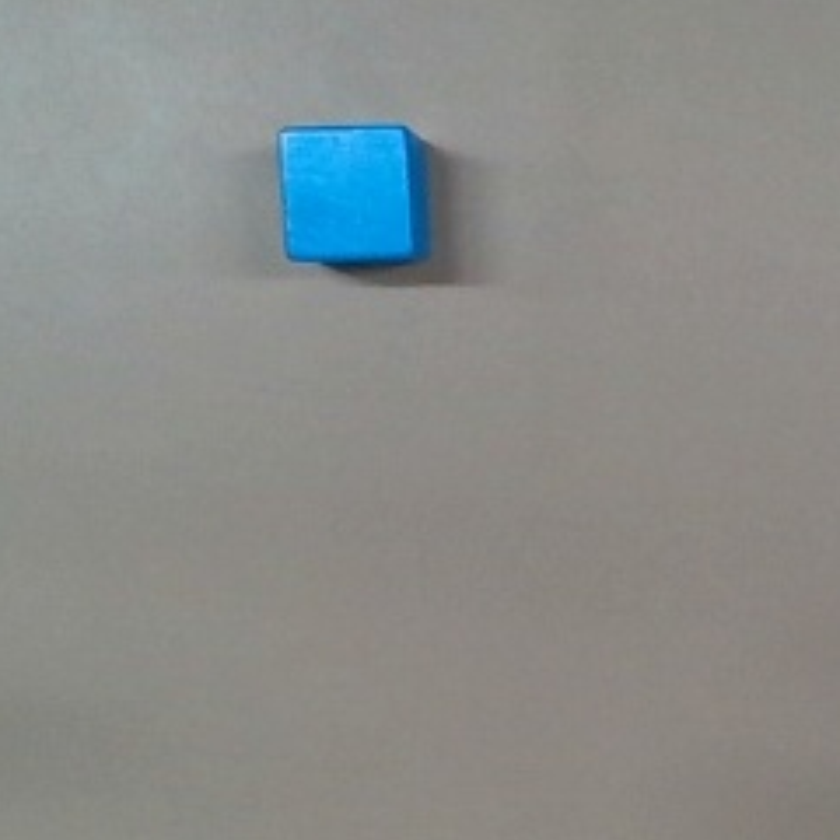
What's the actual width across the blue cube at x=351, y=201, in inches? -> about 2.2 inches
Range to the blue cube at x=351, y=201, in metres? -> about 0.510 metres
